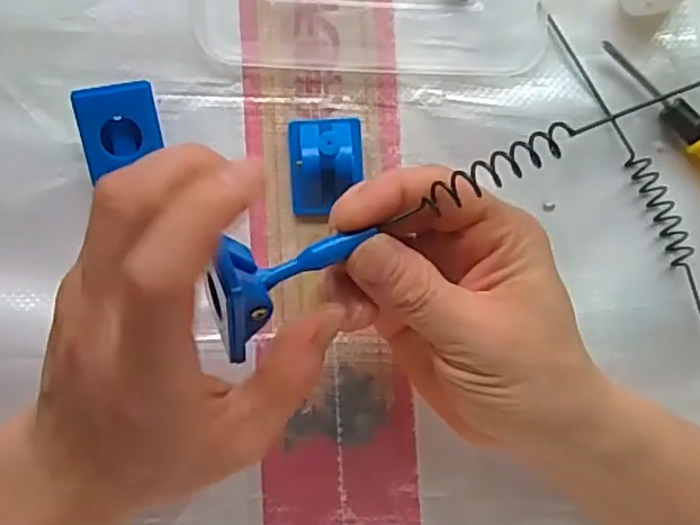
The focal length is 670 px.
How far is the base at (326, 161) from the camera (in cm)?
31.1
